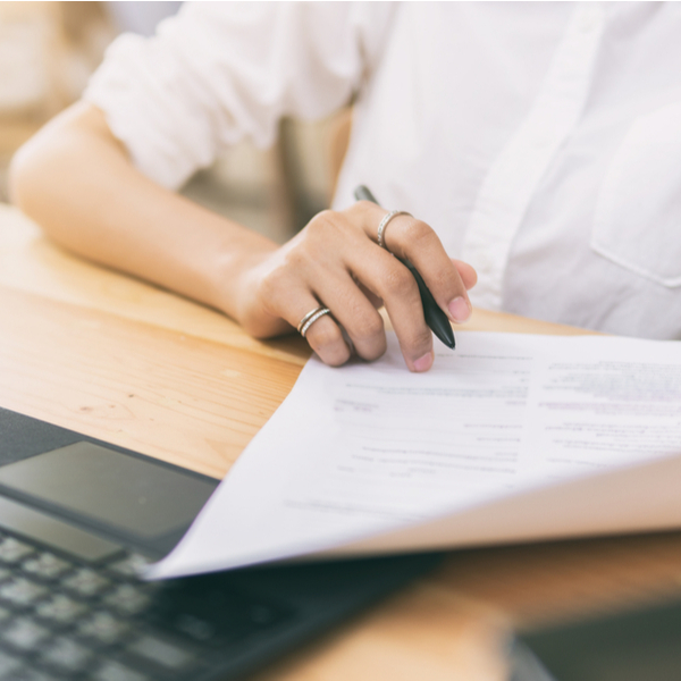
Query: Given the keyboard key at x=161, y=653 and the black pen, return the one closer to the camera.
Result: the keyboard key
Query: The keyboard key at x=161, y=653 — real length? In inches, please.
Result: 0.9 inches
Query: How far is the keyboard key at x=161, y=653 away from the black pen at x=426, y=294? In inches, please.
Result: 10.1 inches
